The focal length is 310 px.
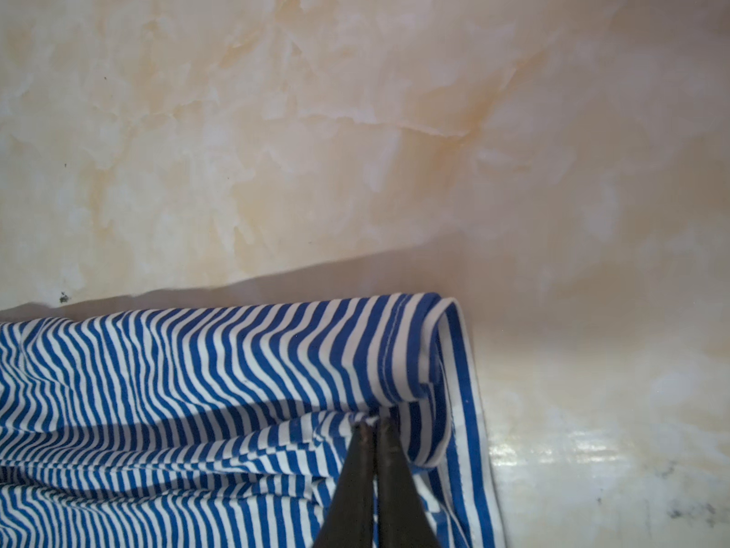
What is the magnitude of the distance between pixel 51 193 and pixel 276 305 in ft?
0.558

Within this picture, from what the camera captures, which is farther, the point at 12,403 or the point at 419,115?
the point at 12,403

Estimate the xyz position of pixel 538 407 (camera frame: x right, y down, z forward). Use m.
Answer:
(0.066, 0.047, 0.116)

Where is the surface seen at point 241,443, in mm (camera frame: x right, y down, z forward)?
(-59, 75, 152)

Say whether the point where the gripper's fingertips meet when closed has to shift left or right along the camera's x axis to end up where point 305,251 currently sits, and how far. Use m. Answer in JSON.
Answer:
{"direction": "left", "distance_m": 0.029}

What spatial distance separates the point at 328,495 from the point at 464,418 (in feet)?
0.218

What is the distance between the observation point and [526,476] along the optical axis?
0.395 feet

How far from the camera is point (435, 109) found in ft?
0.380

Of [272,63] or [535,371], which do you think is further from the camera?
[272,63]

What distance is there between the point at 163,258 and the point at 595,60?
8.16 inches

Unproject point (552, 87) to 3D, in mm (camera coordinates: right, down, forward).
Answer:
(66, -61, 103)

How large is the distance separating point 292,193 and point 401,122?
0.183ft

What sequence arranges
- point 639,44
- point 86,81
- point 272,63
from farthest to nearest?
1. point 86,81
2. point 272,63
3. point 639,44

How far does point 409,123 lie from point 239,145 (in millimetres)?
81

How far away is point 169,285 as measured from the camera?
16.9cm

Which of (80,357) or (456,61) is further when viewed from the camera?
(80,357)

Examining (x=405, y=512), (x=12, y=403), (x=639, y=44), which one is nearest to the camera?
(x=405, y=512)

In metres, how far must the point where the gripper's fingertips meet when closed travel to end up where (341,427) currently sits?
0.034

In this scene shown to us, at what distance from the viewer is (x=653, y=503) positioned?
0.353ft

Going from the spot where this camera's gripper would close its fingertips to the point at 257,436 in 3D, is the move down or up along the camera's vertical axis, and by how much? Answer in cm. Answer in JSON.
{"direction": "down", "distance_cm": 2.5}

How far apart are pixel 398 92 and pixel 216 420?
0.166 m

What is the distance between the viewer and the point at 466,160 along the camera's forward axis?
0.114m

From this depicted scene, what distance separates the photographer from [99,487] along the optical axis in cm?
19.2

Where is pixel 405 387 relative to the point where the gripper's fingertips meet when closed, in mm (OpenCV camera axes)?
(12, -8, 16)

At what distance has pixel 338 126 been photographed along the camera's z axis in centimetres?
12.9

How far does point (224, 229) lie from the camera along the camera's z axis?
0.154m

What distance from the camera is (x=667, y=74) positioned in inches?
3.62
